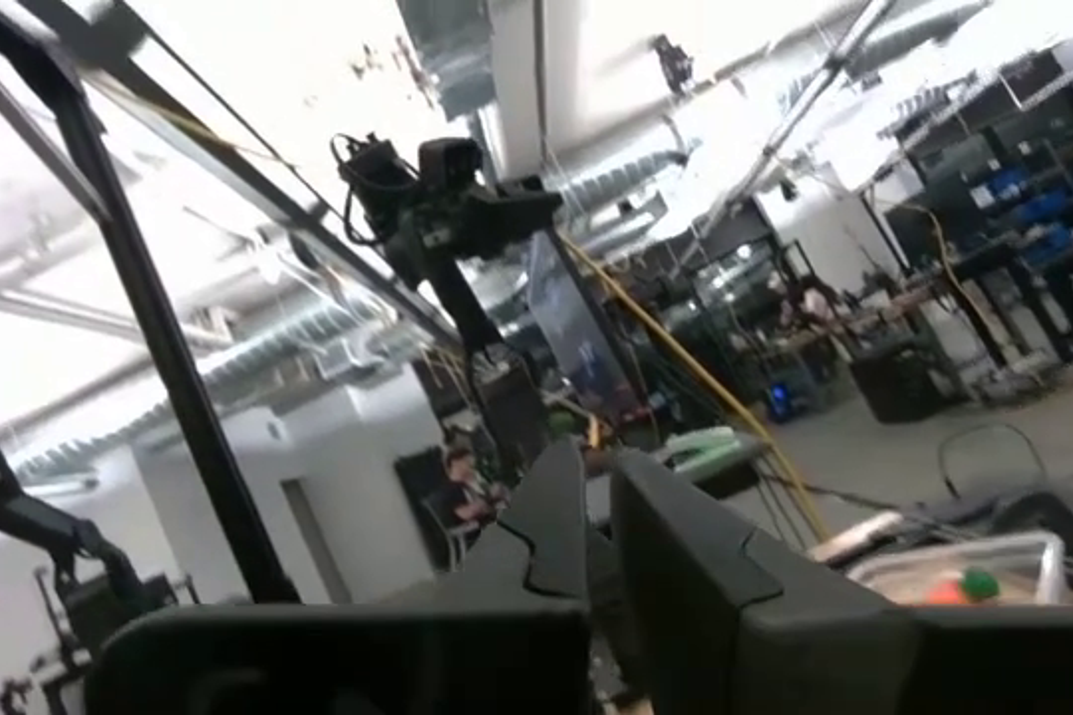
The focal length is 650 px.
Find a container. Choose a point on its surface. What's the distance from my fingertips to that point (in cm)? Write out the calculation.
Where the fingertips would meet: pixel (585, 471), depth: about 10.9 cm
Container: pixel (1020, 557), depth: about 53.0 cm
Forward = object depth - fingertip depth = 53.0 - 10.9 = 42.1 cm
Right of the fingertips: about 40.4 cm
Down from the fingertips: about 14.4 cm
Distance = sqrt(forward^2 + right^2 + down^2) = sqrt(42.1^2 + 40.4^2 + 14.4^2) = 60.1 cm
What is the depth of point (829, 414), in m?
5.430
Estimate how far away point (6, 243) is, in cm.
325.6
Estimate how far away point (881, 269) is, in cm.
489.3
